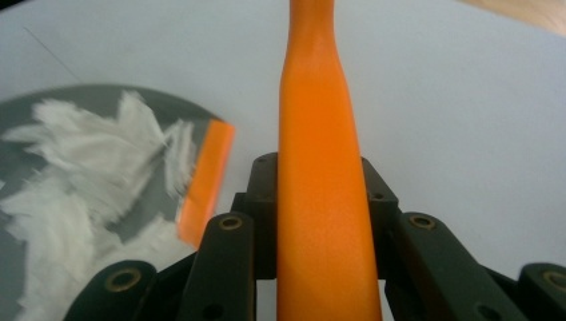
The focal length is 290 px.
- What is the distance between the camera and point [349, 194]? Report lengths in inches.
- Point [349, 194] sits about 3.0 inches away.
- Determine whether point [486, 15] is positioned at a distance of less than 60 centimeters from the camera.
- yes
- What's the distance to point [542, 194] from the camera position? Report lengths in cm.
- Close to 16.9 centimeters.
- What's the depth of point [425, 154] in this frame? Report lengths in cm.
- That's 18.8 centimeters.
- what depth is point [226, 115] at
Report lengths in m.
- 0.215 meters from the camera.
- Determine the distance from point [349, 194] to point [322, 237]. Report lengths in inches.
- My estimate is 0.5 inches.
